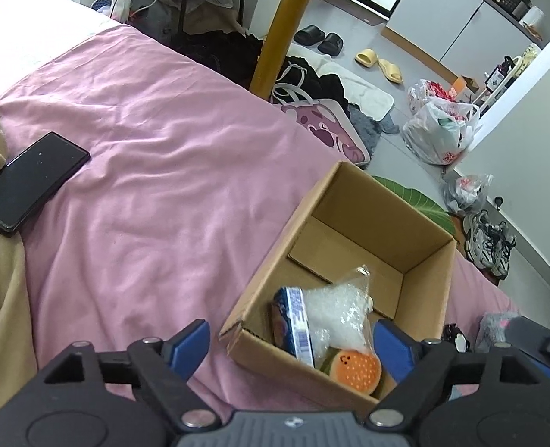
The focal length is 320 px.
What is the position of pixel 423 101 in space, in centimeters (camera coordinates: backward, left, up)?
(-133.3, -69.3, 59.3)

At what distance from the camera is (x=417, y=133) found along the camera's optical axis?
4.043 ft

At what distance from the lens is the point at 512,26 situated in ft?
4.521

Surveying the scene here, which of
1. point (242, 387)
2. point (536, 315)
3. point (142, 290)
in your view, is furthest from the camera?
point (536, 315)

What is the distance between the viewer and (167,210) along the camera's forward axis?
333mm

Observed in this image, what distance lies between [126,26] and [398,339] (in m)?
0.650

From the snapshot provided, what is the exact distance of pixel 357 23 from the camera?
2035 mm

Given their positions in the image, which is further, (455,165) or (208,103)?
(455,165)

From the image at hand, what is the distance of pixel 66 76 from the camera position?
0.387 metres

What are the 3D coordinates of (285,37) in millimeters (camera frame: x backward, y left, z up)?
(-796, -23, 528)

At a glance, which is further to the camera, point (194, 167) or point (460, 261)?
point (460, 261)

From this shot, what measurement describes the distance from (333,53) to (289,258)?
158.5 centimetres

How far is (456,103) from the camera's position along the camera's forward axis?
119.1cm

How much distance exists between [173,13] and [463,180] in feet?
4.175

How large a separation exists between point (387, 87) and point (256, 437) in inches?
70.74

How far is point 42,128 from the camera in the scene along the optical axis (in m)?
0.332

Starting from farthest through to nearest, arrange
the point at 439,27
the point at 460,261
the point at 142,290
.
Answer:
the point at 439,27
the point at 460,261
the point at 142,290

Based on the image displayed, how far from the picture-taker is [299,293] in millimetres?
260

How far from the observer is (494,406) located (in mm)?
50

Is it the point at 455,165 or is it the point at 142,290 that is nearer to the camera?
the point at 142,290

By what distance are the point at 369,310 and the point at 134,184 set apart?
0.288 meters

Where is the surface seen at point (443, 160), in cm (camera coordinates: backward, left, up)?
(-123.9, -72.8, 28.6)

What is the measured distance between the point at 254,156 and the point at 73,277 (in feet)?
0.828
